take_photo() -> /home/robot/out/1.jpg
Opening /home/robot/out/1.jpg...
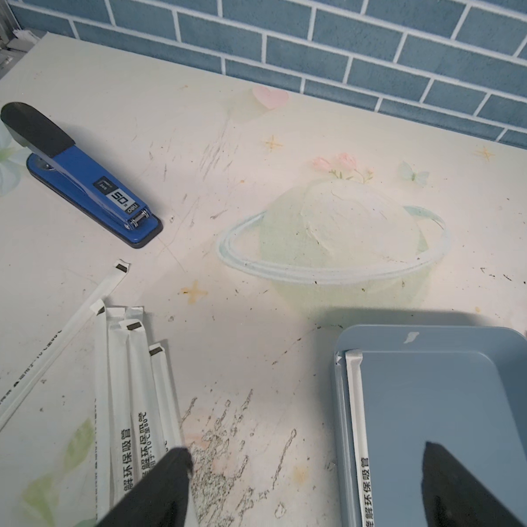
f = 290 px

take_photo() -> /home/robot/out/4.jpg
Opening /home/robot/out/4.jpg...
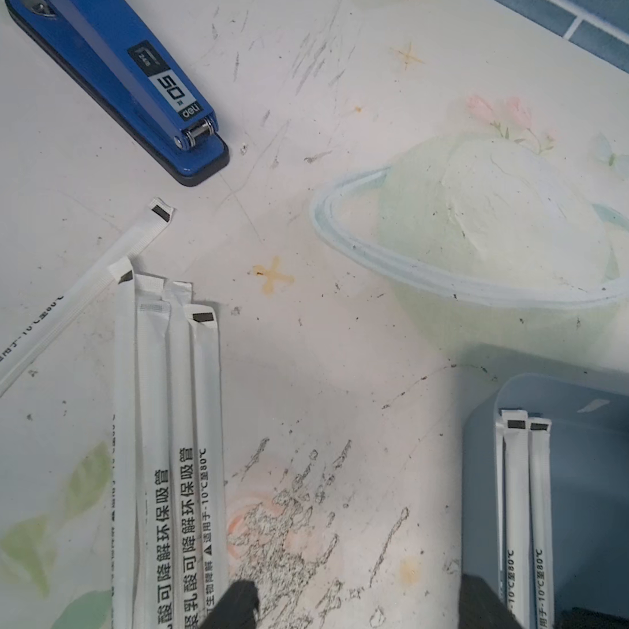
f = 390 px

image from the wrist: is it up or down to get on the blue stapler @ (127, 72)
The gripper should go up.

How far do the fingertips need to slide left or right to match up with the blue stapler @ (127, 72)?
It's 115 millimetres left.

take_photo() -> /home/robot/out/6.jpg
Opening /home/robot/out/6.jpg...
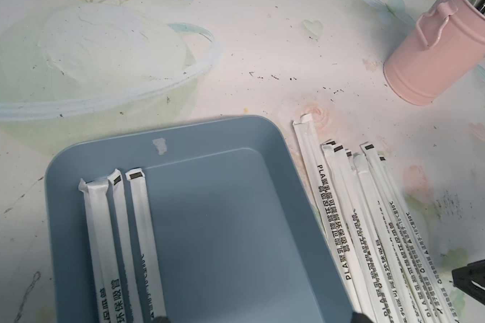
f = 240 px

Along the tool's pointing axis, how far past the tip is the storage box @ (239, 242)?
Still 109 millimetres.

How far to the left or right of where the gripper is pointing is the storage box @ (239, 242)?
Should be 17 millimetres left.

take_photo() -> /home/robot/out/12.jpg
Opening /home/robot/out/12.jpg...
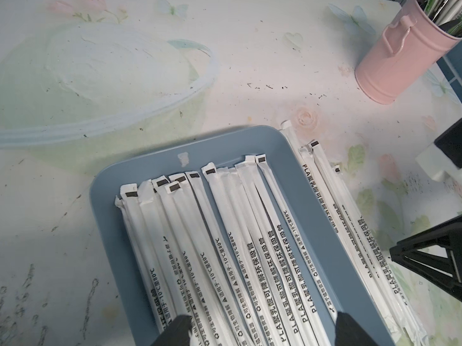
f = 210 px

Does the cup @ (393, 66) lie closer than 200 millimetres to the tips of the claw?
No

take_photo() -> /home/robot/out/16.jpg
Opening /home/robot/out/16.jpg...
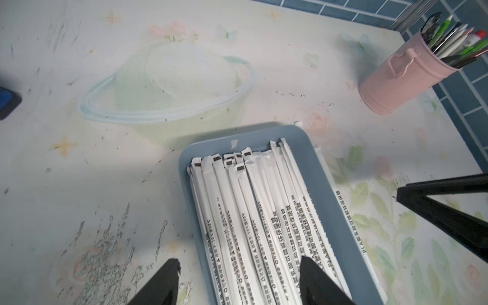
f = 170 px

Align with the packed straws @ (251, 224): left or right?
Going by the photo, right.

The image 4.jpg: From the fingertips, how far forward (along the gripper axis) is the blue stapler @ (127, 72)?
174 millimetres along the approach axis.

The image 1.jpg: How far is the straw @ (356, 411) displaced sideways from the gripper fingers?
Approximately 43 millimetres right.

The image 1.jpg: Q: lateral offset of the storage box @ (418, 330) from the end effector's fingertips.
99 millimetres right or so.

